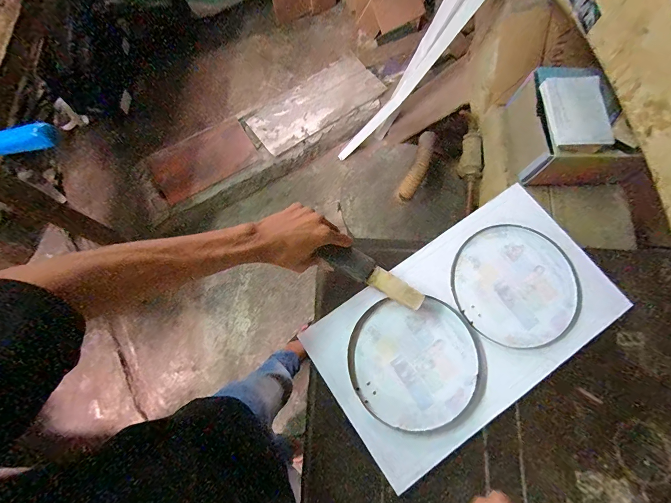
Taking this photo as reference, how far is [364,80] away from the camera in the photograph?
1.463 metres

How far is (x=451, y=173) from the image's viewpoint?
1012 millimetres

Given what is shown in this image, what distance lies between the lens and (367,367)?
1.660 ft

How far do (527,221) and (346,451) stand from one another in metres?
0.481

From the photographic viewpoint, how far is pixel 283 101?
4.737ft

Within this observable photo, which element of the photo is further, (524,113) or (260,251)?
(524,113)

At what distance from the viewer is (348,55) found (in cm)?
154.0

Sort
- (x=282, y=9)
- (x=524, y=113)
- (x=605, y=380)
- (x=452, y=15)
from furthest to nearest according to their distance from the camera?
(x=282, y=9)
(x=452, y=15)
(x=524, y=113)
(x=605, y=380)

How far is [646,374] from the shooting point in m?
0.477

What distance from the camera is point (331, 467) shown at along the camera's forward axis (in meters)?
0.488

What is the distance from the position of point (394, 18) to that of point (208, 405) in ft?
6.348

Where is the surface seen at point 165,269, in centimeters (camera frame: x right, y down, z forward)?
(-67.8, 7.1, 130.5)

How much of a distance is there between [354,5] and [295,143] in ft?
2.923

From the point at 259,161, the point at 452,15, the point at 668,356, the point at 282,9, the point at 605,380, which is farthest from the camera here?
the point at 282,9

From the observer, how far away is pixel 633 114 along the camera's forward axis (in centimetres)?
45.0

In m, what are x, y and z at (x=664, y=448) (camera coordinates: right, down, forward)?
(0.420, 0.251, 0.417)

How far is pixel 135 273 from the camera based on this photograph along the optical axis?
4.144ft

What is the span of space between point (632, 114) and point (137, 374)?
5.263ft

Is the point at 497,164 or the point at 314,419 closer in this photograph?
the point at 314,419

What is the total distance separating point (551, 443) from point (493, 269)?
29.8 cm

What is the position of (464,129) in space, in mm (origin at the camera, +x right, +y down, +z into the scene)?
(395, -374, 1006)

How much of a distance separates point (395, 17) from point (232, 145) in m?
1.103

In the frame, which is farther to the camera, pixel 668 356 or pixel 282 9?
pixel 282 9
